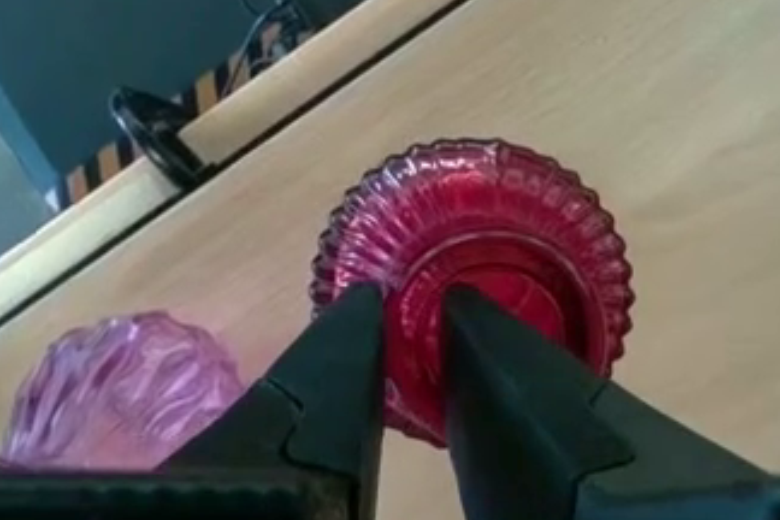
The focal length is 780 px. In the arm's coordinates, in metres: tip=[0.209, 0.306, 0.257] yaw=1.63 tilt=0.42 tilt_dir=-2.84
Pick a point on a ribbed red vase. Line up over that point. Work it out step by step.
Ribbed red vase: at (470, 213)
Spot straight below the gripper: (431, 272)
Offset right in the picture: about 0.008 m
Offset up in the picture: about 0.015 m
Picture right, in the arm's axes = (cos(yaw), sin(yaw)) = (cos(1.63), sin(1.63)) = (-0.059, 0.998)
Picture up, in the arm's axes = (-sin(yaw), cos(yaw)) = (-0.998, -0.059)
Move = offset right * picture right + offset up * picture up = 0.008 * (-0.059, 0.998) + 0.015 * (-0.998, -0.059) = (-0.015, 0.007) m
Target = tip + move = (0.209, 0.306) + (-0.015, 0.007) = (0.194, 0.313) m
Distance to move = sqrt((-0.015)^2 + 0.007^2) = 0.017 m
Already lined up (within 0.02 m)? 0.017 < 0.02, so yes
